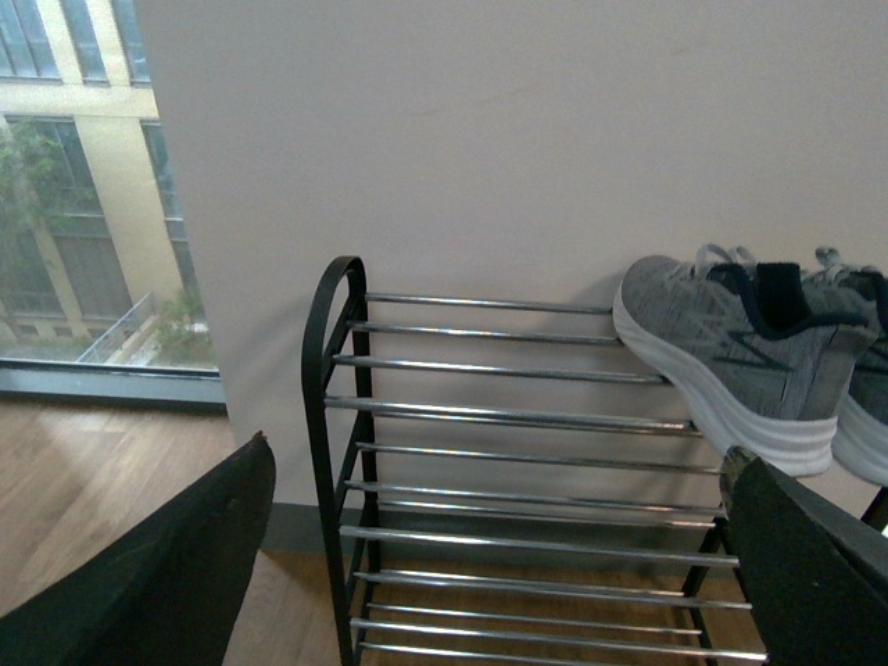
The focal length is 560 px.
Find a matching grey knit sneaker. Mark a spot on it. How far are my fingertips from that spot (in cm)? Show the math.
Where the fingertips would meet: pixel (491, 457), depth ≈ 10.2 cm
Matching grey knit sneaker: pixel (759, 366), depth ≈ 34.2 cm
Ahead = object depth − fingertip depth = 34.2 − 10.2 = 24.0 cm
Right of the fingertips ≈ 18.8 cm
Down from the fingertips ≈ -0.5 cm
Distance = √(ahead² + right² + down²) = √(24.0² + 18.8² + (-0.5)²) = 30.5 cm
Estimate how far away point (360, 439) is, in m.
0.641
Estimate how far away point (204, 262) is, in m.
0.592
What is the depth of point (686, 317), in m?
0.419
